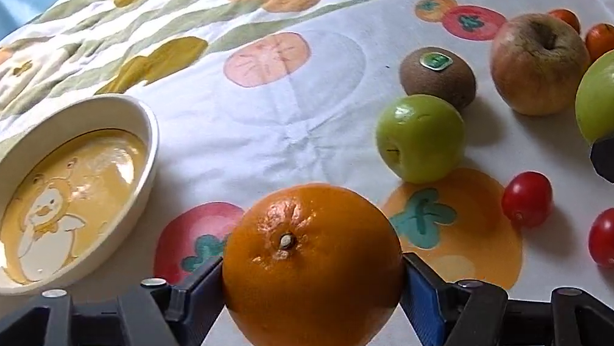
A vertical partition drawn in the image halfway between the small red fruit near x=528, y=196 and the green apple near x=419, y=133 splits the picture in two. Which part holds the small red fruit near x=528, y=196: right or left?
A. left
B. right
B.
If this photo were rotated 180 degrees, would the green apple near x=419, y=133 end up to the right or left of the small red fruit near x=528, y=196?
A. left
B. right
B.
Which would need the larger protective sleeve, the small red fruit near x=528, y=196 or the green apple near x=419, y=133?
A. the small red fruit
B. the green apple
B.
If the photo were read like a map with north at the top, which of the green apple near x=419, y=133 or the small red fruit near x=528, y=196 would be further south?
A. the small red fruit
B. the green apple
A.
